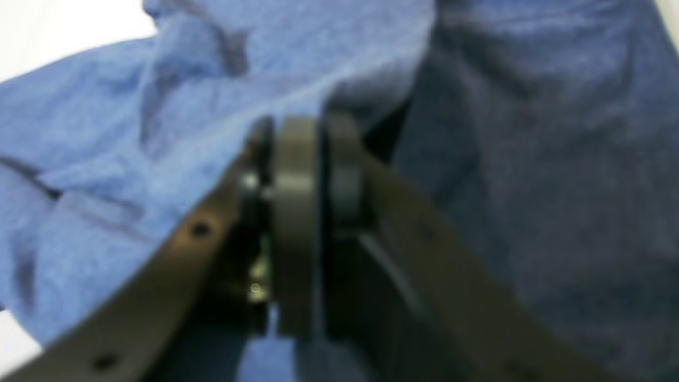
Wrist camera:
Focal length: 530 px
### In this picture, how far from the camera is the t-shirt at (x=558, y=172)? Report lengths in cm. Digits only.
17.3

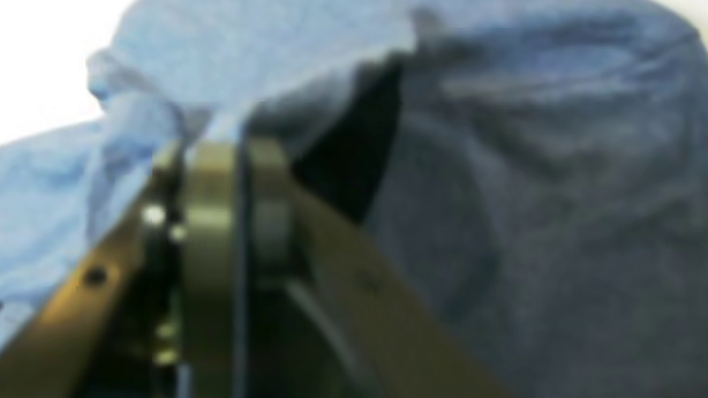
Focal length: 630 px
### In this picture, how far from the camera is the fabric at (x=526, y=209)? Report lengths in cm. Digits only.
19.6

